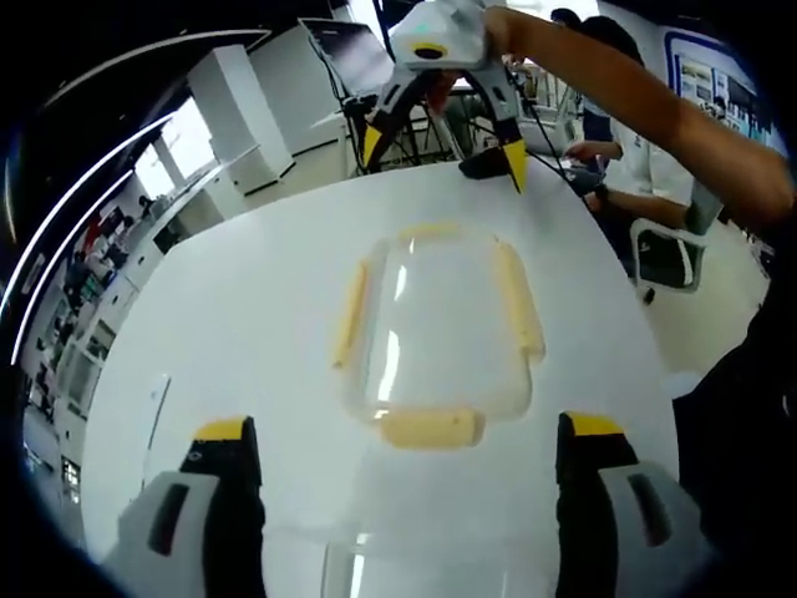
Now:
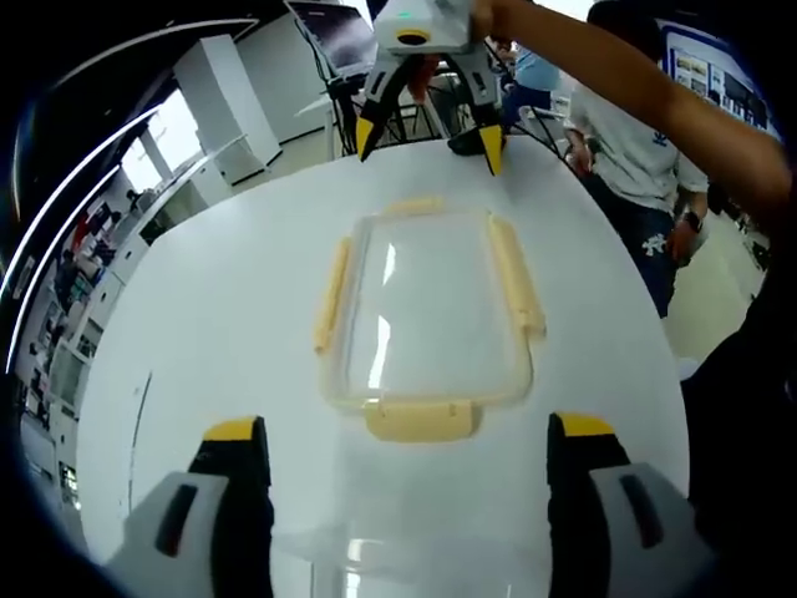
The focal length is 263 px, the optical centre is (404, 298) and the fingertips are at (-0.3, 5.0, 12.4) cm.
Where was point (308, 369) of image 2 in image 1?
[325, 382]
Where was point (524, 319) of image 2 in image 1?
[525, 340]
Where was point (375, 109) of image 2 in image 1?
[386, 119]
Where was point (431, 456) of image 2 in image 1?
[438, 461]
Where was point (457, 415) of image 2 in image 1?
[460, 425]
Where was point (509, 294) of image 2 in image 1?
[512, 317]
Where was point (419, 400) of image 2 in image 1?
[427, 411]
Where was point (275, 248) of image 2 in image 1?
[294, 266]
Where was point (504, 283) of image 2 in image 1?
[509, 307]
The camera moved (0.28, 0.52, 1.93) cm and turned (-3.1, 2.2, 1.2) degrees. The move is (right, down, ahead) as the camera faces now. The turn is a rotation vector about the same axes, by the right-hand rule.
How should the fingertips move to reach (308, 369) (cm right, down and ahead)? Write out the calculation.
Match in image 1: (325, 382)
Lens distortion: too large to triangulate
Depth ≈ 18.6 cm
Right of the camera ≈ -7.4 cm
Down from the camera ≈ 5.4 cm
From the fingertips = (right, down, depth) - fingertips = (-7.4, 5.4, 18.6) - (-0.3, 5.0, 12.4) = (-7.1, 0.4, 6.2) cm
If I closed now, would that point be between the fingertips? no
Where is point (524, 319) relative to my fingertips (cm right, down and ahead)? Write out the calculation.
Match in image 1: (525, 340)
Lens distortion: too large to triangulate
Depth ≈ 15.9 cm
Right of the camera ≈ 7.9 cm
Down from the camera ≈ 1.4 cm
From the fingertips = (right, down, depth) - fingertips = (7.9, 1.4, 15.9) - (-0.3, 5.0, 12.4) = (8.2, -3.6, 3.5) cm
If I closed now, would that point be between the fingertips? no
